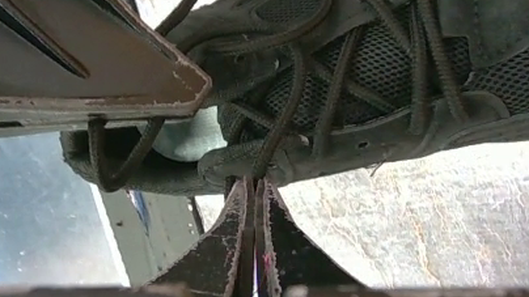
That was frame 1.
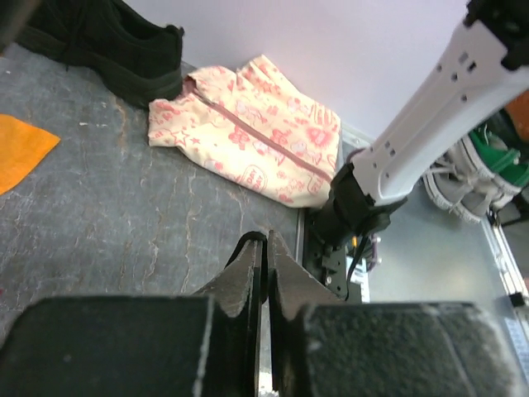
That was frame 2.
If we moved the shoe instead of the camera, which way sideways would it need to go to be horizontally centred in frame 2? Right
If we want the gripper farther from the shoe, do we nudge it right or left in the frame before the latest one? Left
